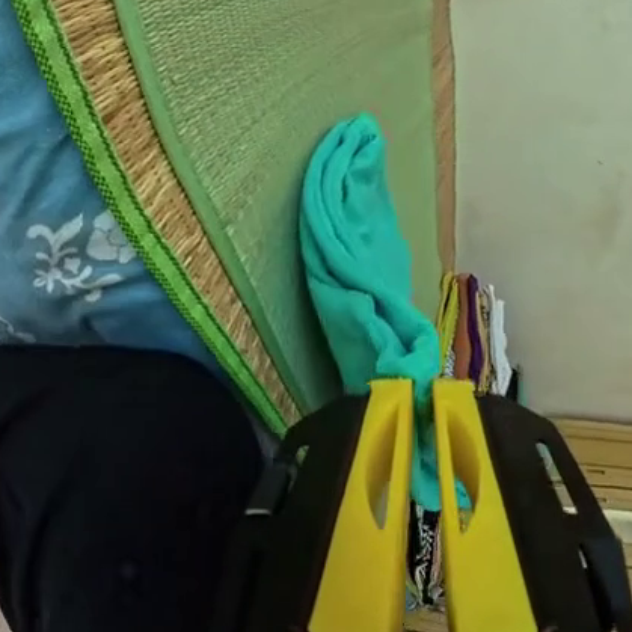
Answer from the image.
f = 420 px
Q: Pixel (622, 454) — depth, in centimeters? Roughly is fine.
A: Somewhere near 164 centimeters.
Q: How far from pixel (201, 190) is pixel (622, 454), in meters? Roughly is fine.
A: approx 2.23 meters
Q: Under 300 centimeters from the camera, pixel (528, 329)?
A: Yes
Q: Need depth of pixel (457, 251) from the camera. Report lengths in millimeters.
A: It's about 1453 millimeters away.
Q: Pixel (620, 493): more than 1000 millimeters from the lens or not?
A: Yes
